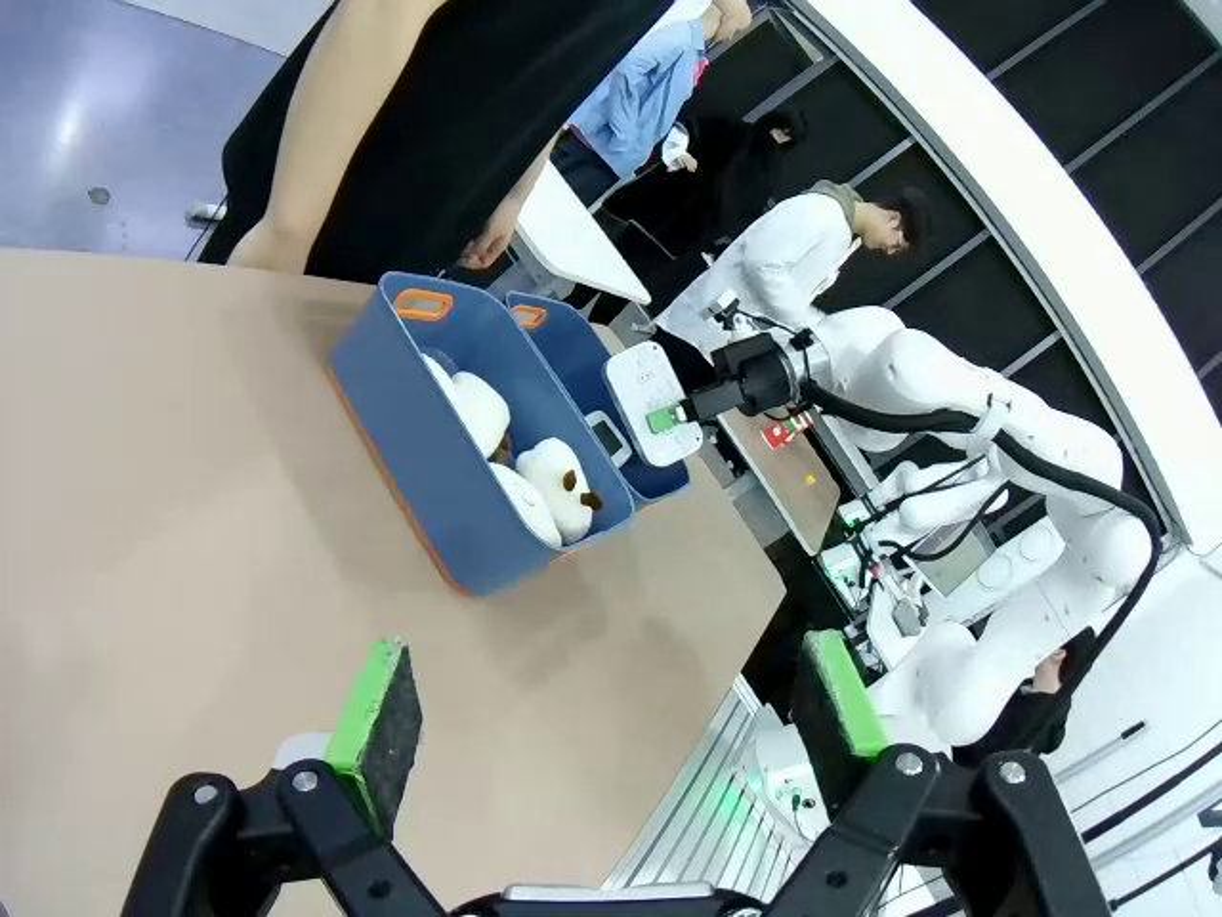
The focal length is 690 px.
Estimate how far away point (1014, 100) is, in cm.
341.7
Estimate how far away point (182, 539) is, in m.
0.361
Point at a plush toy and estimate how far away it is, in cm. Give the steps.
Position in the image: (548, 467)
Opposite edges: (537, 448), (589, 528)
Size in pixels = sqrt((589 - 537)^2 + (528 - 448)^2) = 95 px
Physical size: about 8.7 cm
Distance from the camera = focal length * physical size / size in pixels = 690 * 8.7 / 95 = 63.2 cm
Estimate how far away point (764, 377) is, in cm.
75.1
